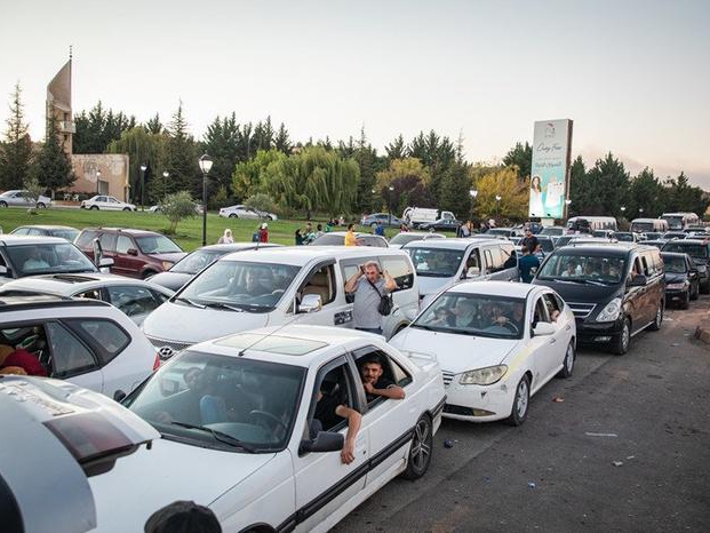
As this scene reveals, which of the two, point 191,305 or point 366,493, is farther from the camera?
point 191,305

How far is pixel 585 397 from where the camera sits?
921 centimetres

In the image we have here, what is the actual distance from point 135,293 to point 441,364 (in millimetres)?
4650

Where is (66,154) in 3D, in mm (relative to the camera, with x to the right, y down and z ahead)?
(-28719, -11114, 65033)

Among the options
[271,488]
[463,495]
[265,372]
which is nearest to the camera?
[271,488]

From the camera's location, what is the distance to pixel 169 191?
73959 millimetres

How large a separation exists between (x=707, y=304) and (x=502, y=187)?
56.6 meters

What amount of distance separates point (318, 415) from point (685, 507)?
3586 mm

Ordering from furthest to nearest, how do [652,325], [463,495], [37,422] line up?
[652,325] > [463,495] > [37,422]

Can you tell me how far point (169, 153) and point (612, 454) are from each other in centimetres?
7544

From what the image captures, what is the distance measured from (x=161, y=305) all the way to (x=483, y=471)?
485 centimetres

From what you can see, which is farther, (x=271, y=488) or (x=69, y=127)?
(x=69, y=127)

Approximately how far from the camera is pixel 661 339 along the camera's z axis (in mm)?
13897

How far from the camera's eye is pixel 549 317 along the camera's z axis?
930 centimetres

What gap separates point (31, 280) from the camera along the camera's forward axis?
889cm

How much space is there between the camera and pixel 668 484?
6318 mm

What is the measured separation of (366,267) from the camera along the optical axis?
880 cm

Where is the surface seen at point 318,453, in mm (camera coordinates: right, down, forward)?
(-250, 1281, 4452)

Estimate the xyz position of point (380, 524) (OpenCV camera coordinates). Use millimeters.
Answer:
(205, 2097, 5280)

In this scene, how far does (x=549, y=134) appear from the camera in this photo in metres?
56.0

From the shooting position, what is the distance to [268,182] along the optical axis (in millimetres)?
64587

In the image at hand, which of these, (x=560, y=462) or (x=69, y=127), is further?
(x=69, y=127)

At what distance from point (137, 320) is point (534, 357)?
18.0 ft
